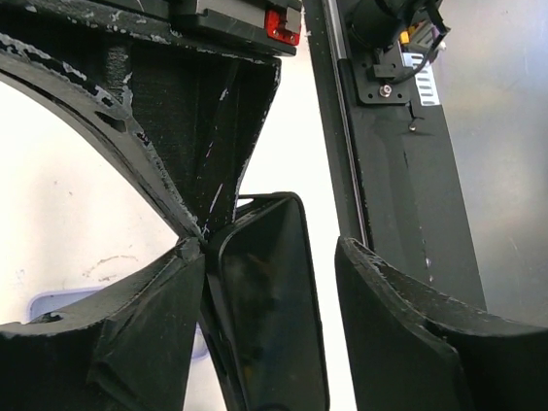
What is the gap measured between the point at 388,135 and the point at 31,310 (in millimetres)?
401

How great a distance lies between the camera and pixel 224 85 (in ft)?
0.424

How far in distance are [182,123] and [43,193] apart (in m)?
0.276

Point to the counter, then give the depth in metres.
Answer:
[39,178], 0.344 metres

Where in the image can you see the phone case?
[58, 304]

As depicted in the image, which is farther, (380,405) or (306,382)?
(306,382)

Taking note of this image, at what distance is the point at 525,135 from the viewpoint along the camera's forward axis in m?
0.503

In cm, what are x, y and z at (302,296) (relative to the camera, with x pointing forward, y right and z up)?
(17.7, 1.3, -4.2)

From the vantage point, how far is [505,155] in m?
0.488

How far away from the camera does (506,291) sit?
1.458ft

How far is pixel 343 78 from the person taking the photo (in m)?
0.446

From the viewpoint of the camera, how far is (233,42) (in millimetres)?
113

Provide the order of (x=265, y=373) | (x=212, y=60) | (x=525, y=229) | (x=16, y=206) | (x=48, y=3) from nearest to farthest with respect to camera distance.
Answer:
(x=48, y=3) → (x=212, y=60) → (x=265, y=373) → (x=16, y=206) → (x=525, y=229)

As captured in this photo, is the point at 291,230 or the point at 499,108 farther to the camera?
the point at 499,108

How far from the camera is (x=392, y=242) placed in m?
0.422

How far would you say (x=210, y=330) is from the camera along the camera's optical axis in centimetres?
14.9

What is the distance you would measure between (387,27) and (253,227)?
35.5 cm

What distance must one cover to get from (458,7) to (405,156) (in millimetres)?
251

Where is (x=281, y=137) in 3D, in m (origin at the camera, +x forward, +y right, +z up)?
(0.412, 0.008, 0.074)
